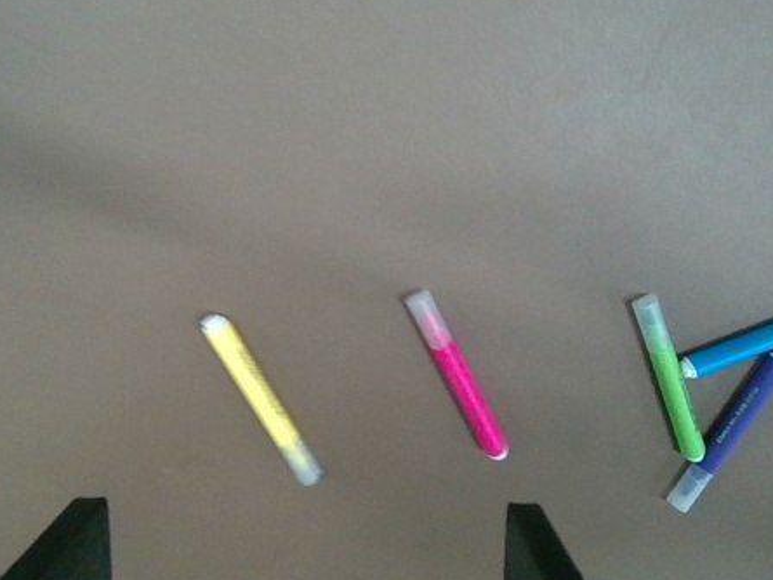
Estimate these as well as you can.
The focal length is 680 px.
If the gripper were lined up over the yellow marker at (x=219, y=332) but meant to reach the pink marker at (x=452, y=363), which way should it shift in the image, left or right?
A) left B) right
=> B
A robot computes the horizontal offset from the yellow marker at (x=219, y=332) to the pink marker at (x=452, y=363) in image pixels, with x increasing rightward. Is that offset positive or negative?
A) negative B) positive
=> B
